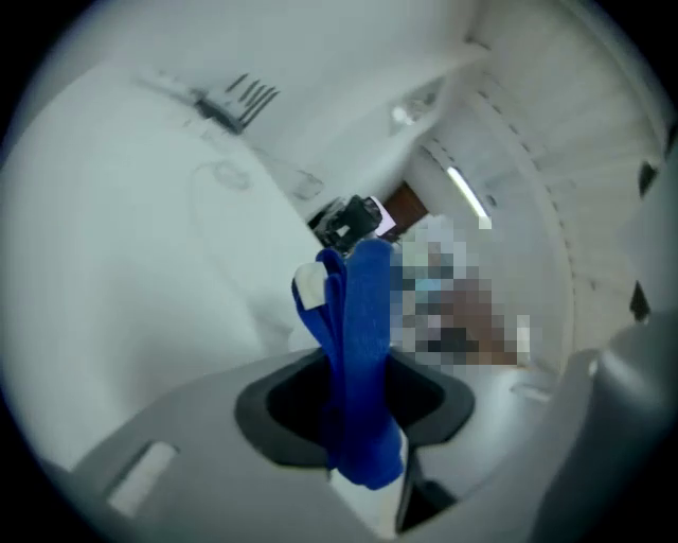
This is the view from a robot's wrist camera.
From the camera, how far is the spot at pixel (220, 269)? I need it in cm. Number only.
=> 15.2
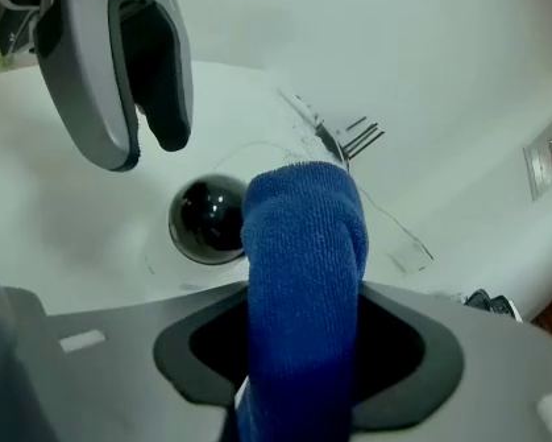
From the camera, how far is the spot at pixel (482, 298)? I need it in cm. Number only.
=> 100.3
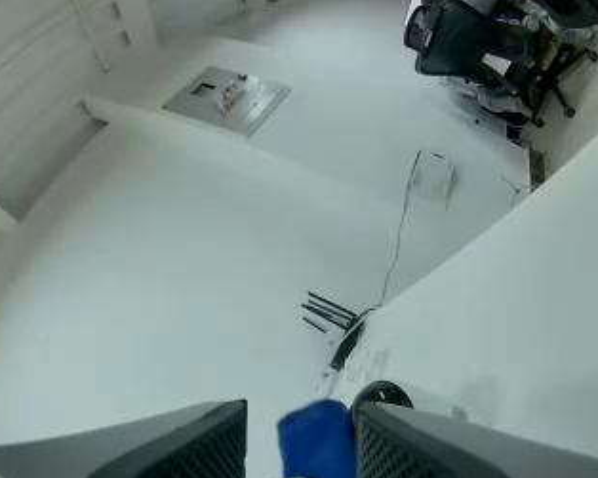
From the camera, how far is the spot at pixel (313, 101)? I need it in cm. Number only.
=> 151.0
